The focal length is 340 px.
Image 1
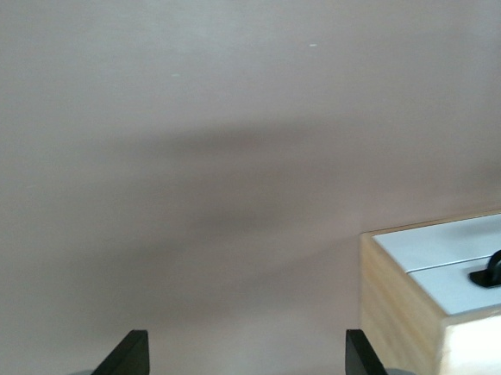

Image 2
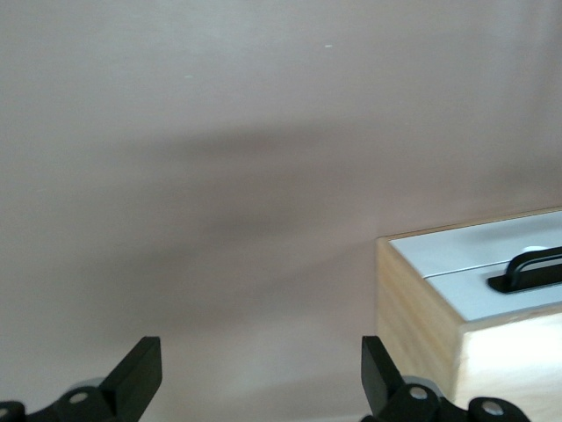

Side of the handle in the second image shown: right.
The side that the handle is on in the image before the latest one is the right.
